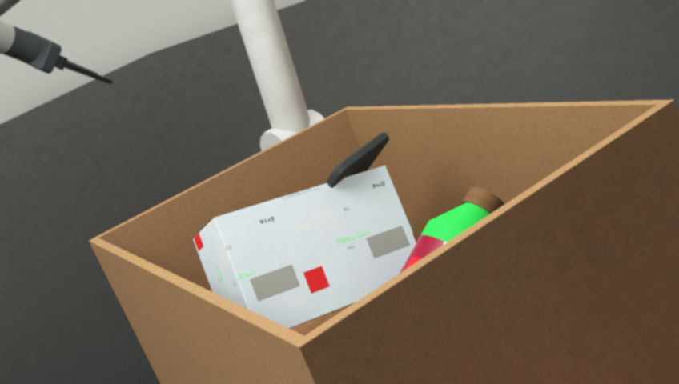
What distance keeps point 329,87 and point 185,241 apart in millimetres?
1544

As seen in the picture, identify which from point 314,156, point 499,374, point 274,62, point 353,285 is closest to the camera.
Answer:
point 499,374

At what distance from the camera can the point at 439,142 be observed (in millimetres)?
741

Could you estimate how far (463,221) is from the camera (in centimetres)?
58.9

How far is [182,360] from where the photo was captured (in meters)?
0.64

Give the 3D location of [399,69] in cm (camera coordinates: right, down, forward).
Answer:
(16.0, -32.6, 214.9)

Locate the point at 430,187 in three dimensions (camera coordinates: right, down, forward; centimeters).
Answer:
(8.8, -0.4, 78.9)

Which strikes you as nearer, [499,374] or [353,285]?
[499,374]

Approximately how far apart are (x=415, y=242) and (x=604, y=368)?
0.650ft

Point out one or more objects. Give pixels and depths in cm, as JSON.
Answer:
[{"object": "box", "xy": [309, 249], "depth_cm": 62.0}]

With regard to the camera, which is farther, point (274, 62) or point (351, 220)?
point (274, 62)

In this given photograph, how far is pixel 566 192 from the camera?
18.78 inches

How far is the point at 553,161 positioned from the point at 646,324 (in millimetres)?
155

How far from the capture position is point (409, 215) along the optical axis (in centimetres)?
84.6

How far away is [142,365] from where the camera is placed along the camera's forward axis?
3.247 ft

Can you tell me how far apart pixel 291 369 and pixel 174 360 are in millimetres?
276

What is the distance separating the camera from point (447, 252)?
1.424 feet

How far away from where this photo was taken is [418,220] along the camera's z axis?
837 mm
